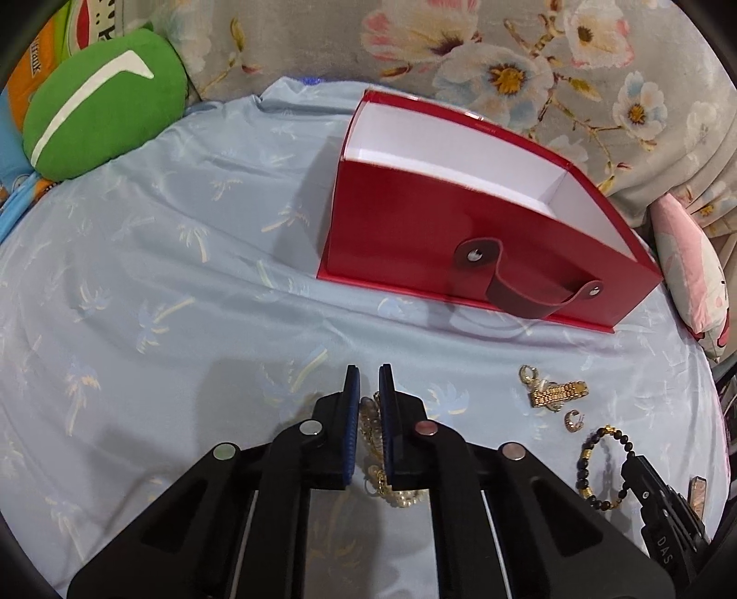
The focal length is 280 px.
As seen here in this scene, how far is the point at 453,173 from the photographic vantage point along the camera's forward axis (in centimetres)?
36.1

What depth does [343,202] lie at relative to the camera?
6.13 inches

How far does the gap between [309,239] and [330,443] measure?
0.603 ft

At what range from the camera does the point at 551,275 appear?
0.603 ft

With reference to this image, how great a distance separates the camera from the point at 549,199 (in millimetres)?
376

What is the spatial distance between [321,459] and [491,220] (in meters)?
0.15

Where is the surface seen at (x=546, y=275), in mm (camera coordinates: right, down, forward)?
(135, -18, 184)

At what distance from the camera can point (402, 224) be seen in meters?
0.17

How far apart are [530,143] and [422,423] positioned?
0.41 metres

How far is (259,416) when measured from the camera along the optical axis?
0.13m

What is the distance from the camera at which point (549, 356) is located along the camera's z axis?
0.633 feet

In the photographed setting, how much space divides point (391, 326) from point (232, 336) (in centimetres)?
10.1

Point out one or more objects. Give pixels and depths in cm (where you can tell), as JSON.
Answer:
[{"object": "dark red strap", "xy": [523, 306], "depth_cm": 15.9}, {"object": "green cushion", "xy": [102, 125]}, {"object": "open red box", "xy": [415, 231], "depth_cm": 16.7}]

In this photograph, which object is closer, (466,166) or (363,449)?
(363,449)

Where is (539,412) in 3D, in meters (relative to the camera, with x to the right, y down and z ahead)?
(0.121, 0.080, 0.162)

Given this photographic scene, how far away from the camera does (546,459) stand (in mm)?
140

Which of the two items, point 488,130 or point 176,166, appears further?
point 488,130

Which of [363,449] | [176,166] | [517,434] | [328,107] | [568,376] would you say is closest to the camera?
[363,449]
